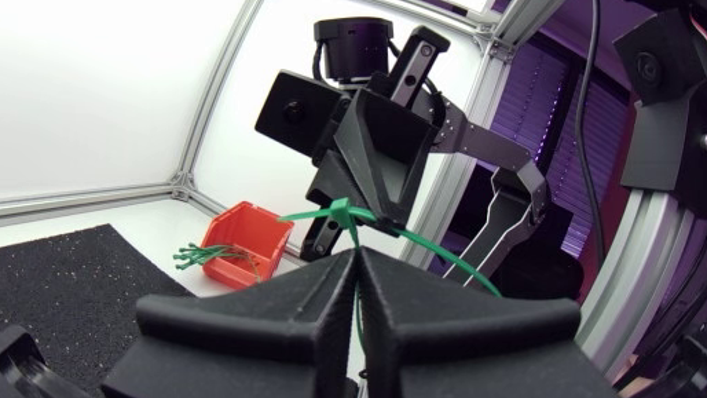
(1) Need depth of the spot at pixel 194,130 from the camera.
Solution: Roughly 84.8 centimetres
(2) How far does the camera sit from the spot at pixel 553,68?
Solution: Roughly 216.6 centimetres
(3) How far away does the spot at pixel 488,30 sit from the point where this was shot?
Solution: Roughly 65.9 centimetres
